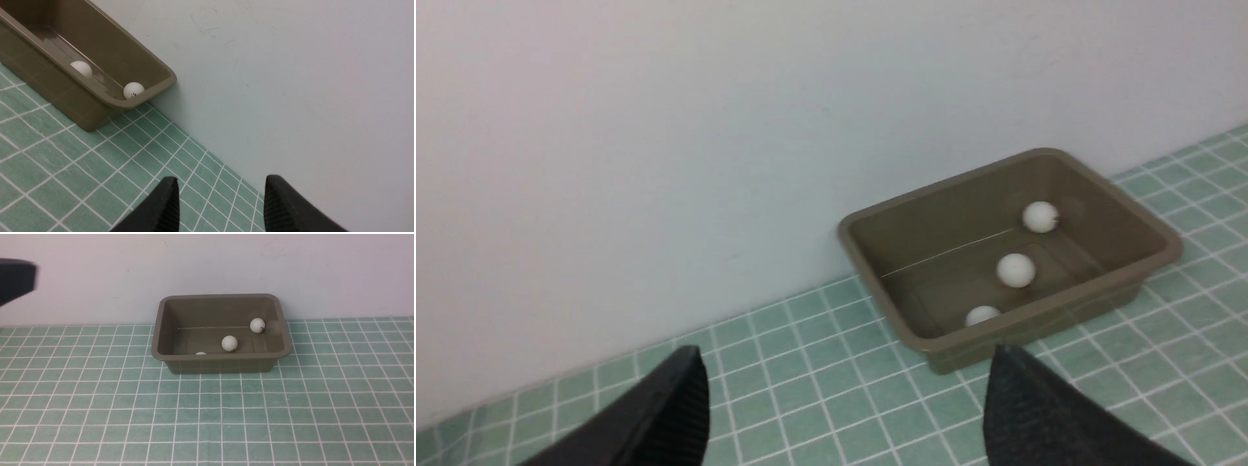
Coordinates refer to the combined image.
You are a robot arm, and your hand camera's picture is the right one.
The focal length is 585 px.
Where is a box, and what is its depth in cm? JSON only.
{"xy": [1072, 318], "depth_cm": 61.1}
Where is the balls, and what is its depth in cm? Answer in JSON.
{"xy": [1015, 270], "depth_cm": 65.7}
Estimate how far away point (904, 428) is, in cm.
57.4
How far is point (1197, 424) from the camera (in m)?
0.521
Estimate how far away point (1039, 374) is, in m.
0.100
